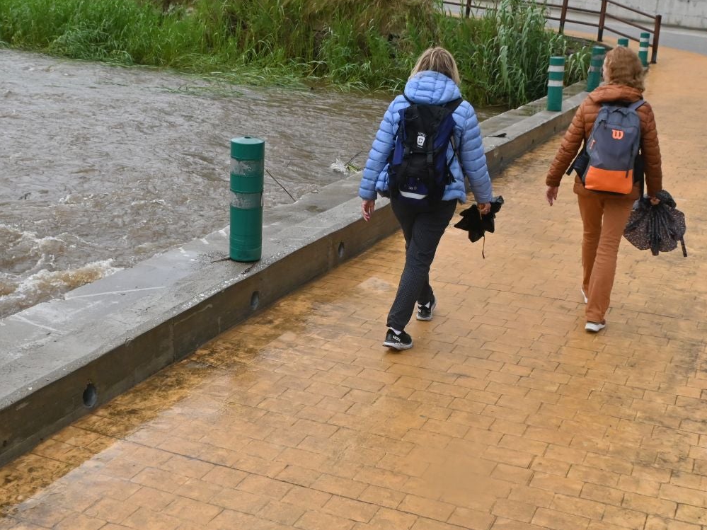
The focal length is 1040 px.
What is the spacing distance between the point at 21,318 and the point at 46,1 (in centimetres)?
1958

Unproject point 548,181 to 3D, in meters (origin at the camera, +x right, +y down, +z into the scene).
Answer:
(1.20, -0.51, 6.41)

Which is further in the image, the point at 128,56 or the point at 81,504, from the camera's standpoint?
the point at 128,56

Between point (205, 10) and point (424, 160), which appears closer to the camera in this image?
point (424, 160)

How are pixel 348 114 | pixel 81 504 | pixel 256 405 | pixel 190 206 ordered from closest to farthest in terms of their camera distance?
pixel 81 504
pixel 256 405
pixel 190 206
pixel 348 114

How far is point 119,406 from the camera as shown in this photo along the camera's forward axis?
16.2 feet

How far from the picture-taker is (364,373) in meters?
5.47

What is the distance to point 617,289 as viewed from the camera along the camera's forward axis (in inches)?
280

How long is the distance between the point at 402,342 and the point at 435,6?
47.4ft

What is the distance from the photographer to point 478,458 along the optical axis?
458 cm

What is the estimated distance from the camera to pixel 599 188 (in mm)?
6086

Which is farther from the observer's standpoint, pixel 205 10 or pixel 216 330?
pixel 205 10

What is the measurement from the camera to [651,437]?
491 cm

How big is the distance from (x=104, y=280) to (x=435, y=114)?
216 centimetres

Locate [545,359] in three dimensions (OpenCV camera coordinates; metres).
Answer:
(1.06, 0.52, 5.78)

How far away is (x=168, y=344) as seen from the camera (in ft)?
17.7

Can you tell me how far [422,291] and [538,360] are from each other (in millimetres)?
846

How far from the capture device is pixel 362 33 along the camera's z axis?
19.8m

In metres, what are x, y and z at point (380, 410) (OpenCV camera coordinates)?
(0.13, 0.70, 5.03)

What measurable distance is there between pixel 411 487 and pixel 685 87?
1561cm

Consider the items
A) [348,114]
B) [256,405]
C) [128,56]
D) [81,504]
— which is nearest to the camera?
[81,504]

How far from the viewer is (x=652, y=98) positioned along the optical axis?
17.1m

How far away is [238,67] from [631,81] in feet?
49.0
